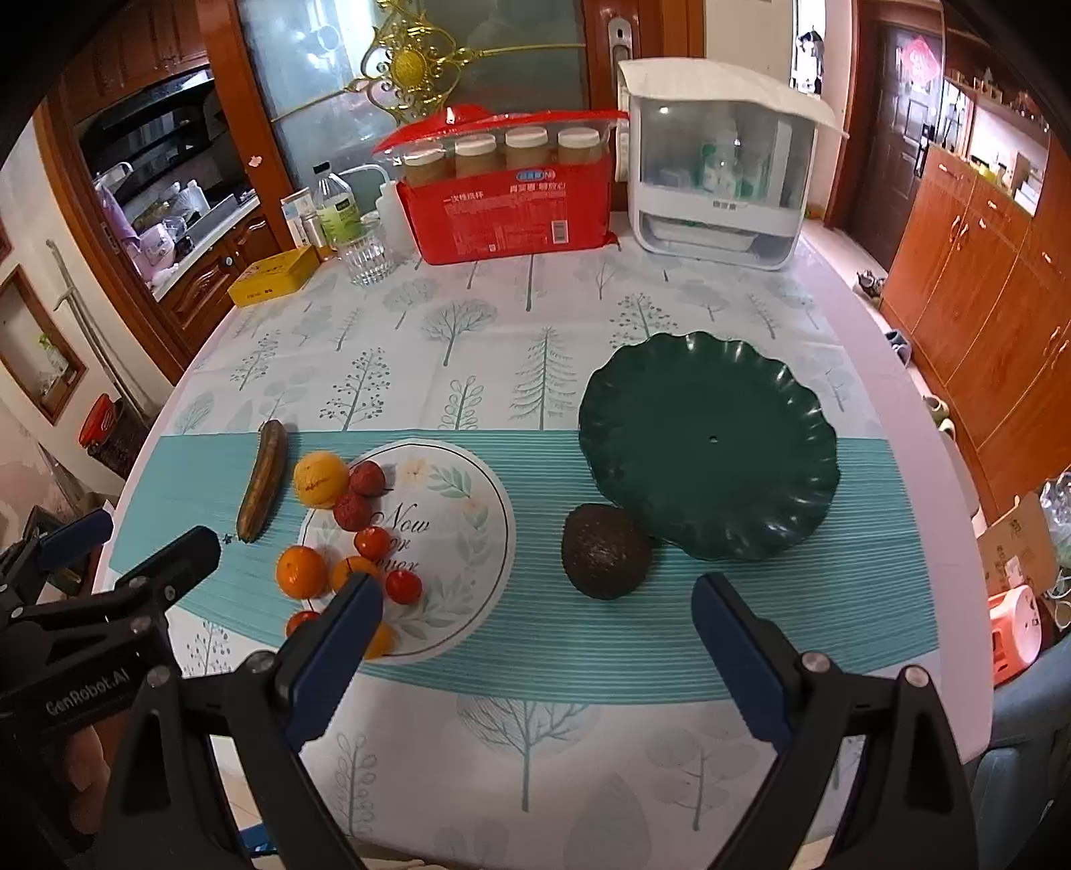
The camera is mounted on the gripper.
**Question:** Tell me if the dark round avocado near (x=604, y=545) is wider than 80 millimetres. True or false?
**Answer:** False.

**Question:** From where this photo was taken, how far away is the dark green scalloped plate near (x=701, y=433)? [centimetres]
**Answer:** 34.0

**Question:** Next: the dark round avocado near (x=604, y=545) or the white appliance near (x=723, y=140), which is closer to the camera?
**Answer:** dark round avocado

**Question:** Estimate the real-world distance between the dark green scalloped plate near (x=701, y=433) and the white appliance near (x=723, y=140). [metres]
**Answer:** 0.403

